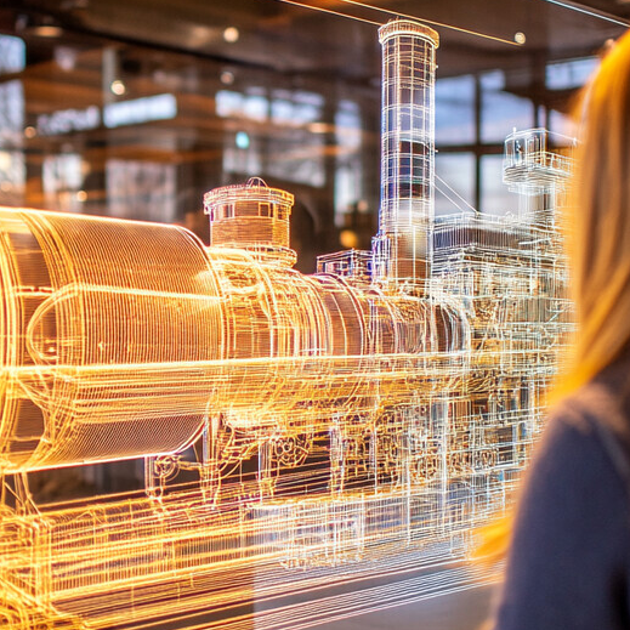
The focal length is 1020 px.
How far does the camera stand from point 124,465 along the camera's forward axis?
6.74 ft

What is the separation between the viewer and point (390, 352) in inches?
101

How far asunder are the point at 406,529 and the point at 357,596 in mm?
219

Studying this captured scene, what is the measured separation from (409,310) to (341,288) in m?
0.25

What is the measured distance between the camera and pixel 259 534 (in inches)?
90.7

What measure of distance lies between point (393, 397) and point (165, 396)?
714mm

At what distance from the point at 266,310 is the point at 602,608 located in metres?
1.47

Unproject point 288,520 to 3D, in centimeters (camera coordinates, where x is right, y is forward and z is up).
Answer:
(-6, 236, -48)

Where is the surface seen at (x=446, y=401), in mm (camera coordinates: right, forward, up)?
(346, 2735, -229)

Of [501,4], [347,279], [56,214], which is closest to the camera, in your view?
[56,214]

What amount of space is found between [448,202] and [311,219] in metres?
0.51

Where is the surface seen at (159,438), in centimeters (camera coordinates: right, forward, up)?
(-32, 210, -26)

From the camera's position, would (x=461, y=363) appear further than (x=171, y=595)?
Yes

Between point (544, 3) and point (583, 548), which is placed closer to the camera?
point (583, 548)

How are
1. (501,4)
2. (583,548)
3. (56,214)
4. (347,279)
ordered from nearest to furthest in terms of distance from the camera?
1. (583,548)
2. (56,214)
3. (347,279)
4. (501,4)

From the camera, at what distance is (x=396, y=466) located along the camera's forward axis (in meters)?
2.60

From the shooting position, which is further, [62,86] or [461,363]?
[461,363]

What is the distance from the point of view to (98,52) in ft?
7.01

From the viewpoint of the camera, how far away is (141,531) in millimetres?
2084

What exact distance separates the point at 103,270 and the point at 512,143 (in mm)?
1477

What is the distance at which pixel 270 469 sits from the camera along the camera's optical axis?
230 centimetres

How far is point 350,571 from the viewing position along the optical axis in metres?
2.53

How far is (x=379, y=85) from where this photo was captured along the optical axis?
8.59 ft
